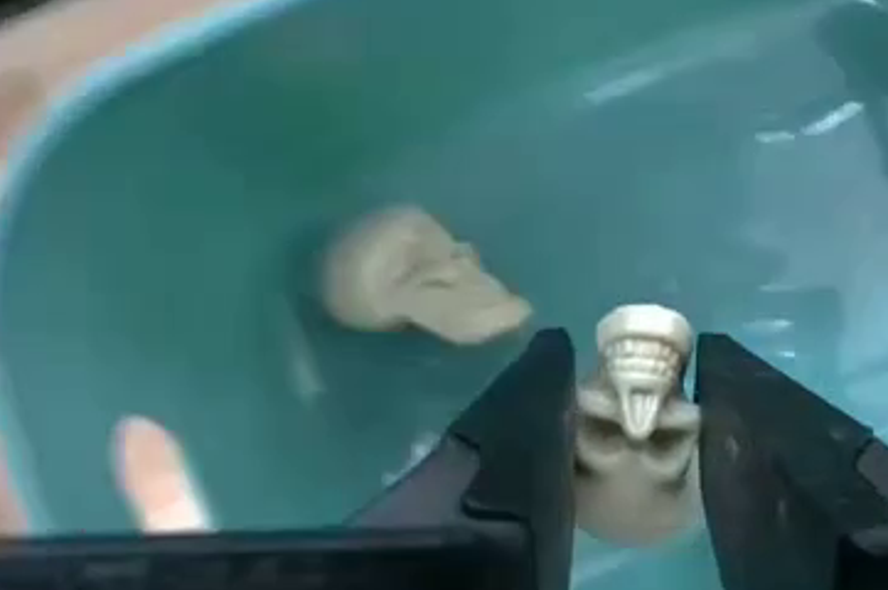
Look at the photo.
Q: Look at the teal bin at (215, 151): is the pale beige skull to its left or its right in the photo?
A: Right
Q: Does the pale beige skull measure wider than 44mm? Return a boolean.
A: False
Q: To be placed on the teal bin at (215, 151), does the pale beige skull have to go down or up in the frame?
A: Up
